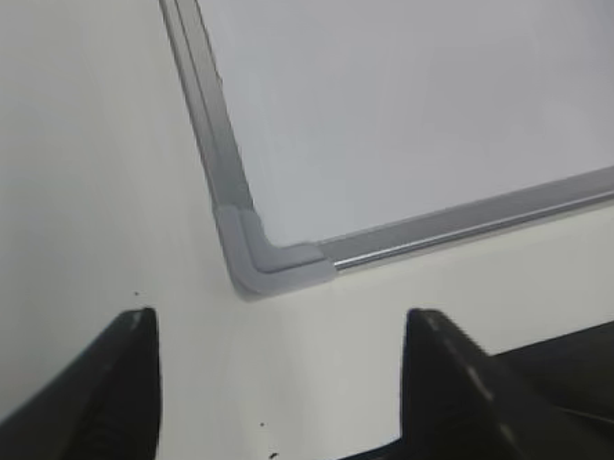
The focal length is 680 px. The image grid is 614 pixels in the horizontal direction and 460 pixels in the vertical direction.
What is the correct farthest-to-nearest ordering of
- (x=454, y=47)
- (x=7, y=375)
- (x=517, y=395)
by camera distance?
(x=454, y=47) > (x=7, y=375) > (x=517, y=395)

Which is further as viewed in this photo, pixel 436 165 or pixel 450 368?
pixel 436 165

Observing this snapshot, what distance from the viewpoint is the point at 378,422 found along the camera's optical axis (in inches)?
13.13

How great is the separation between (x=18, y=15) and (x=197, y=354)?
8.29 inches

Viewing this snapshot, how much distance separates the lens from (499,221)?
35.3 centimetres

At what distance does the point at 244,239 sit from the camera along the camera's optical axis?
0.336 metres

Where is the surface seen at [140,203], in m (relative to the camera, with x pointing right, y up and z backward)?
(-0.086, 0.013, -0.345)

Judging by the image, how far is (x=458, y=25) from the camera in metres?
0.379

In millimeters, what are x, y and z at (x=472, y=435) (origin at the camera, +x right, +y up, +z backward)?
(20, -25, -89)

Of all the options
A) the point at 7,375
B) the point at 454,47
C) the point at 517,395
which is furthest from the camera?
the point at 454,47

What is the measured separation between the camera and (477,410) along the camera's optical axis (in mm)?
88

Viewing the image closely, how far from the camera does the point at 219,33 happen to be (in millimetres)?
365

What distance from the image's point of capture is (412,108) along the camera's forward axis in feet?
1.197

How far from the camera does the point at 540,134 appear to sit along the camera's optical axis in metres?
0.368

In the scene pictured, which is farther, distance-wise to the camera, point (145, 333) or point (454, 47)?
point (454, 47)

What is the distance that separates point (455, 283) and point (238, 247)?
11.1 centimetres

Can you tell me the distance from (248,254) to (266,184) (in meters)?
0.039

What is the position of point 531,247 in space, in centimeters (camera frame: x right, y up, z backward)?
(11.4, -0.9, -36.1)

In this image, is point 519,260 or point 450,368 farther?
point 519,260

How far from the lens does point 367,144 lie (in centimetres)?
35.7

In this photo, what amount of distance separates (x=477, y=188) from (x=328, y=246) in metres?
0.084

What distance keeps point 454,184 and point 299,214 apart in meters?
0.082

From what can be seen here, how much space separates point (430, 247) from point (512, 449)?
27.7 cm
